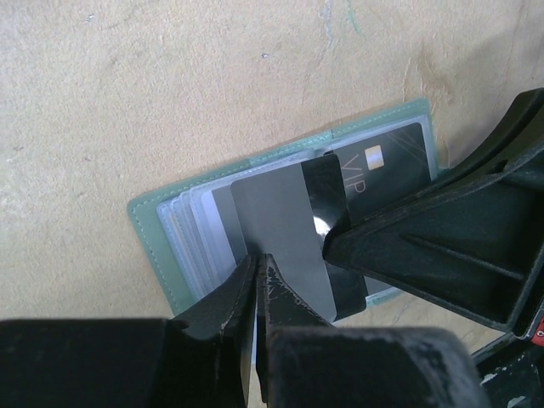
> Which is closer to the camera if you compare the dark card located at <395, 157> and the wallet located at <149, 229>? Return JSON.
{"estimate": "wallet"}
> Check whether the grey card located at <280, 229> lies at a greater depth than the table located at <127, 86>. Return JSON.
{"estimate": true}
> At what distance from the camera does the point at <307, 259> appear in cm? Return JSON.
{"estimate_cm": 16.7}
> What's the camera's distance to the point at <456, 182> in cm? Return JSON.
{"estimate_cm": 14.6}
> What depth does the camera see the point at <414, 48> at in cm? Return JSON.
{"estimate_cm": 17.1}
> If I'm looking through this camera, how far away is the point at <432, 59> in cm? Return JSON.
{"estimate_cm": 17.6}
